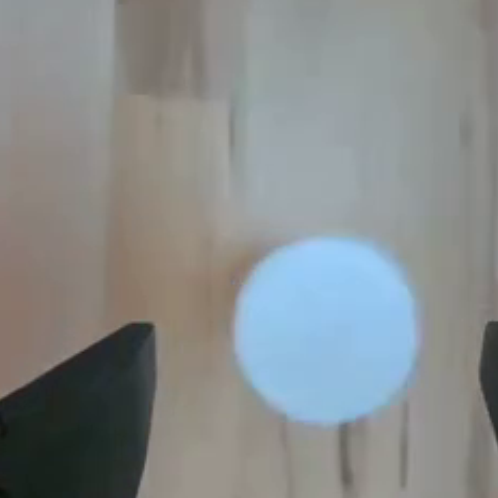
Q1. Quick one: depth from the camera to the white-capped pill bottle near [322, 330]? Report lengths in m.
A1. 0.166 m

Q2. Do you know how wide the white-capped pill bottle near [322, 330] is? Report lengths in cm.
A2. 4.4 cm

